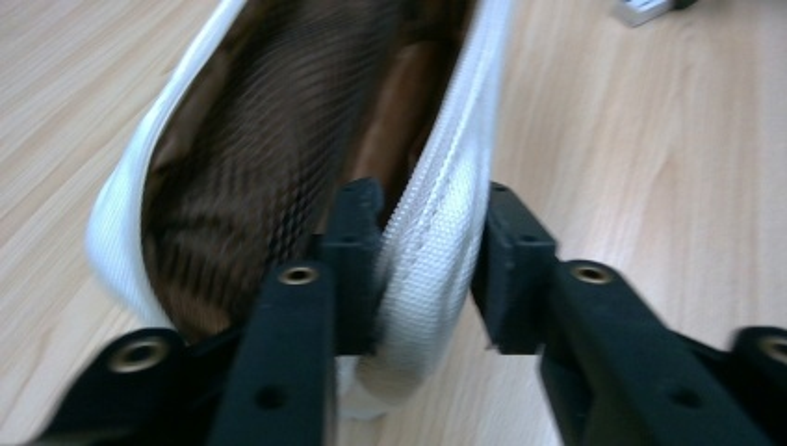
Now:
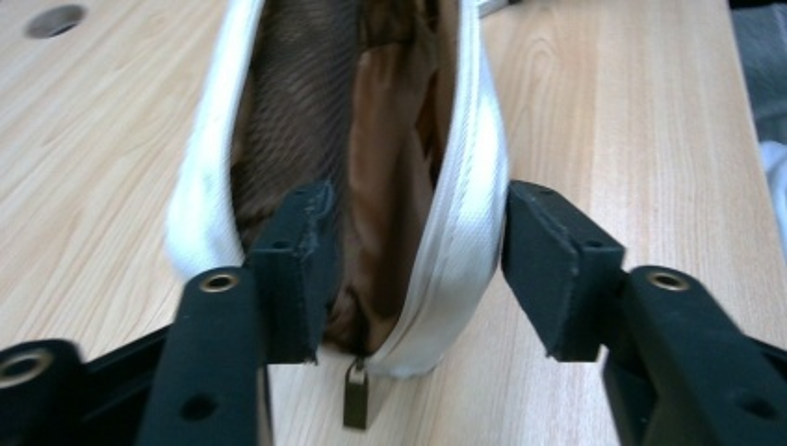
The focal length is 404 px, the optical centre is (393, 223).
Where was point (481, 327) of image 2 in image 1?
hidden
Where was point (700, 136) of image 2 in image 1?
out of view
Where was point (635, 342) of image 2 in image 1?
on the gripper
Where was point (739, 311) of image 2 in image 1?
out of view
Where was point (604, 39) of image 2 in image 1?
[763, 30]
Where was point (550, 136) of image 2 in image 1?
[706, 126]
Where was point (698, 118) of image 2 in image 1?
out of view
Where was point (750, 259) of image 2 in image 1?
out of view
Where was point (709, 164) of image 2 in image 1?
out of view
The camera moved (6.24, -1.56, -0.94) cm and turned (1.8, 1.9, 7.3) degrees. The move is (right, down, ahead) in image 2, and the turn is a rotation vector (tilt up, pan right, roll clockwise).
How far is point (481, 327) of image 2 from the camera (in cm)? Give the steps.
In image 1: hidden, so can't triangulate
Estimated depth ≈ 17.6 cm
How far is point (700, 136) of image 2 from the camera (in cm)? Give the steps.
In image 1: out of view, so can't triangulate
Estimated depth ≈ 22.0 cm
